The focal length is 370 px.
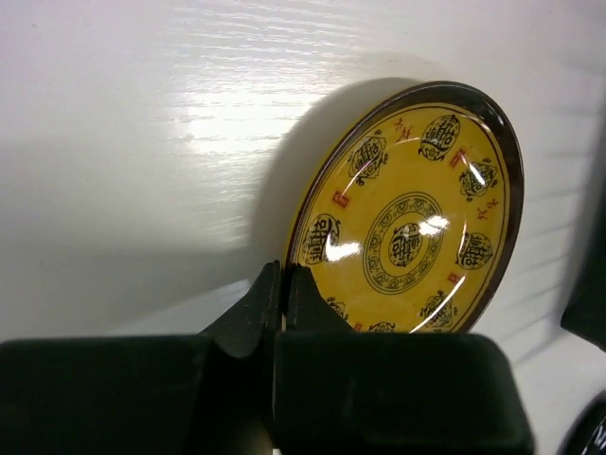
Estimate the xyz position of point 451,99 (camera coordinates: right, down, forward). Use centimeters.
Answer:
(6.2, -5.5, 15.8)

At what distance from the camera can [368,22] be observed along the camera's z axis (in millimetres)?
143

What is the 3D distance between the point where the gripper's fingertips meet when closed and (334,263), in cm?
2.3

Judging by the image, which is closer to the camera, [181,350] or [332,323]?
[181,350]

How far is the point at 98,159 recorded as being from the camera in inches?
4.39

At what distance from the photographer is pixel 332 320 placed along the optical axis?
0.089m

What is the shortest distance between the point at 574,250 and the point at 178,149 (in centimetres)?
31.1

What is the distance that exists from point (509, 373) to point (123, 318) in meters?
0.129

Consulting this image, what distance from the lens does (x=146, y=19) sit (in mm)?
107

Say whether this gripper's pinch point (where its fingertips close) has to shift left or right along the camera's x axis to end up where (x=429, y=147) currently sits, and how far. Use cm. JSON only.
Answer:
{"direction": "right", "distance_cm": 6.2}

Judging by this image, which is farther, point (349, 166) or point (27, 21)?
point (349, 166)

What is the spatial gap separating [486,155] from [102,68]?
167 mm

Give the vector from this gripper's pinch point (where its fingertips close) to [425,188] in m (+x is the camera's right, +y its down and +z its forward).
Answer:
(0.063, -0.037, 0.026)

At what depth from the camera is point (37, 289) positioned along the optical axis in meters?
0.114

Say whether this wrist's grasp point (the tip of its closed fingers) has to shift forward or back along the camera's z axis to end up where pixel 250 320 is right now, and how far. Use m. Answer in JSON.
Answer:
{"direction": "back", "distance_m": 0.061}

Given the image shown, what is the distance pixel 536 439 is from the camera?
37.9 centimetres

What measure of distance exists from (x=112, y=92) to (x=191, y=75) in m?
0.024

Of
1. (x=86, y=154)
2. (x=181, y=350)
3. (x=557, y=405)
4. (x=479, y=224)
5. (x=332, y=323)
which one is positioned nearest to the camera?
(x=181, y=350)

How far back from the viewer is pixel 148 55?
0.110 m

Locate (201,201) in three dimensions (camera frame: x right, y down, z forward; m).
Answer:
(-0.037, -0.009, 0.131)

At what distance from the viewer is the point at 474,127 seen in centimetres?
17.2

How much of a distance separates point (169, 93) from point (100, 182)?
0.114 ft

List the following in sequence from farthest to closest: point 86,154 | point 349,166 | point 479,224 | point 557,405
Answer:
point 557,405
point 479,224
point 349,166
point 86,154

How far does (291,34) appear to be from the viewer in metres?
0.129

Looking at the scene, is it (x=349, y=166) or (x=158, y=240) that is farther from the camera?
(x=349, y=166)

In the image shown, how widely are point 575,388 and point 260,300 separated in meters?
0.441

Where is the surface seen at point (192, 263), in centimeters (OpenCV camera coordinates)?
(-4.2, 1.3, 13.6)
